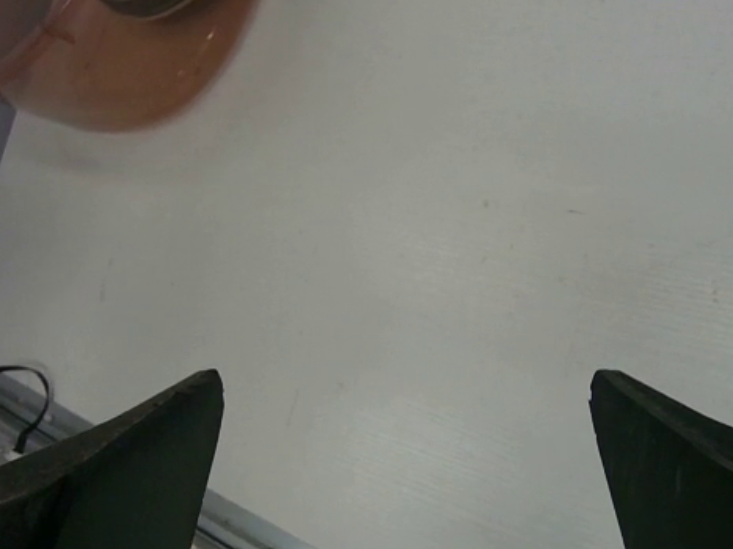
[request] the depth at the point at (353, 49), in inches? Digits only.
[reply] 20.1
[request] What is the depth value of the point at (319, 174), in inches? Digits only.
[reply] 19.8
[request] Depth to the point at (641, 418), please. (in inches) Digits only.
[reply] 4.4
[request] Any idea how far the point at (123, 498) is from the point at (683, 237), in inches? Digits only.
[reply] 13.2
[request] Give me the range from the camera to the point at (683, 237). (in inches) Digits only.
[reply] 13.6
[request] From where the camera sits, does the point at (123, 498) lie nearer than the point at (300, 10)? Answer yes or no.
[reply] yes
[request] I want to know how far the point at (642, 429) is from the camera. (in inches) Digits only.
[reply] 4.4
